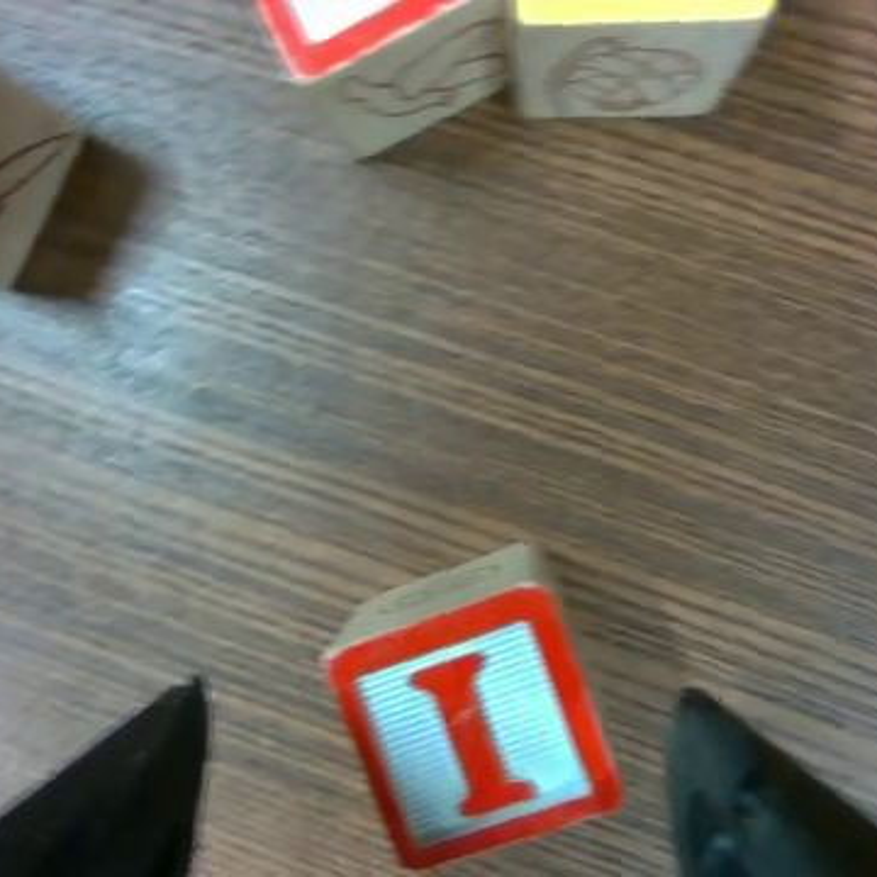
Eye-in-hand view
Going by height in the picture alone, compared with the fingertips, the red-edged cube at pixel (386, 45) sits higher.
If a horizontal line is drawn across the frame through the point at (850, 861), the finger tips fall above it.
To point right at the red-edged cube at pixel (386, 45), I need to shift 0.6cm left and 7.5cm up.
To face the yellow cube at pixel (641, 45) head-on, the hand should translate 2.5cm right and 7.5cm up.
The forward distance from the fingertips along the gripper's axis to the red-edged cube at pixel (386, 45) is 3.3cm.
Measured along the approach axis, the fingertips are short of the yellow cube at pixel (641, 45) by 3.5cm.
